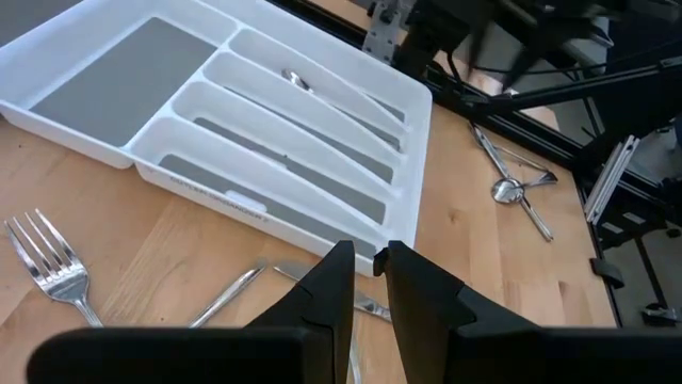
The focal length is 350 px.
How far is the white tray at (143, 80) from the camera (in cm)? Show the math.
True span ≈ 39.3 cm
Edge pixels: (45, 22), (421, 183)
Span in the image = √((421 - 45)² + (183 - 22)²) = 409 px
Depth = focal length × true span / span in the image = 350 × 39.3 / 409 = 33.6 cm
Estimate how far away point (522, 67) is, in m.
0.310
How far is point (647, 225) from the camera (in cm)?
66.6
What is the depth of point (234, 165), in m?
0.328
